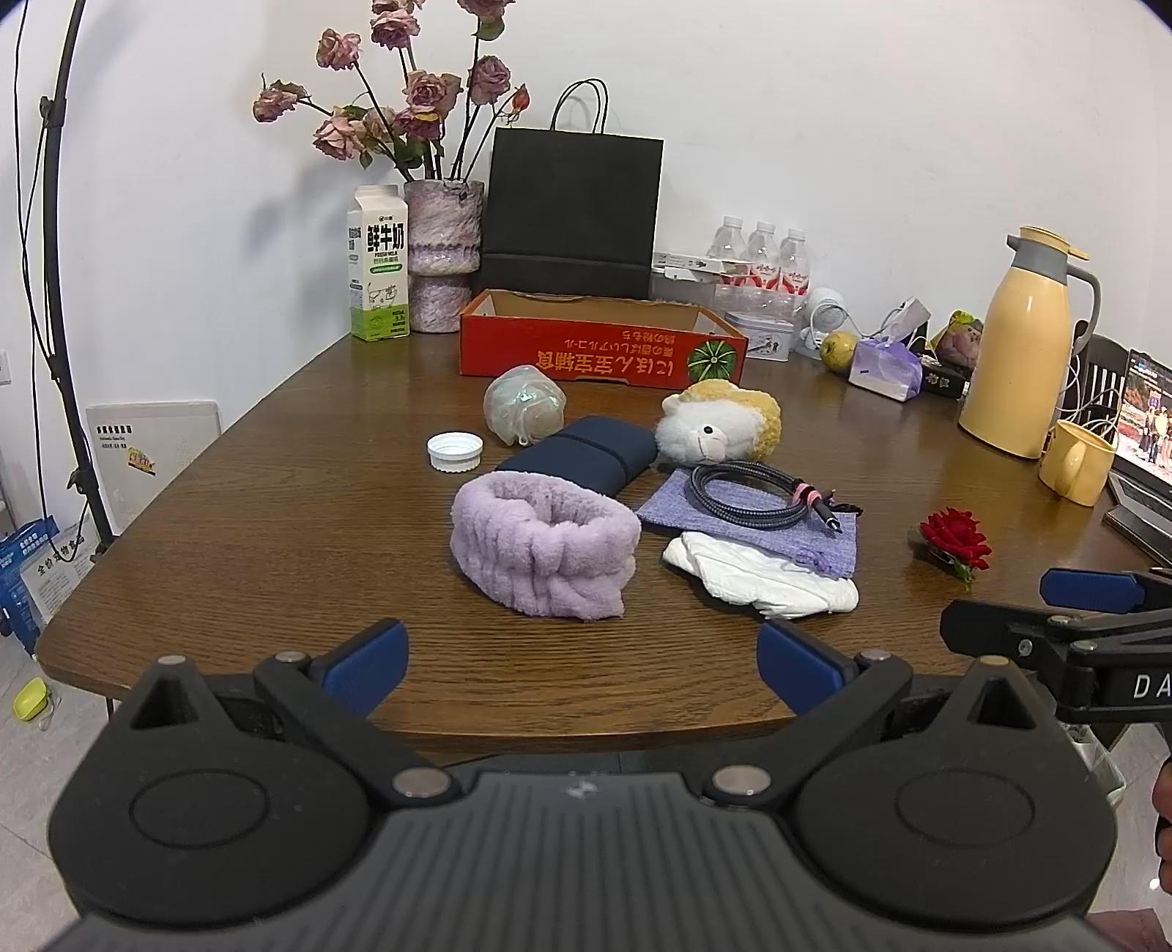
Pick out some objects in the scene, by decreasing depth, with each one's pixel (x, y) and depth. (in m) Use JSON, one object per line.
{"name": "milk carton", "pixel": [377, 220], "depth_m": 0.678}
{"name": "red cardboard box", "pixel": [674, 346], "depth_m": 0.605}
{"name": "yellow thermos jug", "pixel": [1019, 376], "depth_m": 0.546}
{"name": "plush toy", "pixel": [713, 420], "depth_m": 0.406}
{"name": "white round lid", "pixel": [450, 447], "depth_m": 0.402}
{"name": "dark blue case", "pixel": [602, 455], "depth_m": 0.379}
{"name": "coiled black cable", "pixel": [806, 498], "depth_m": 0.364}
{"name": "red rose flower", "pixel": [952, 534], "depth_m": 0.324}
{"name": "purple towel", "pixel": [810, 543], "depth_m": 0.319}
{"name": "white cloth", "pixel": [733, 573], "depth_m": 0.290}
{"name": "purple plush headband", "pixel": [534, 544], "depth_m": 0.243}

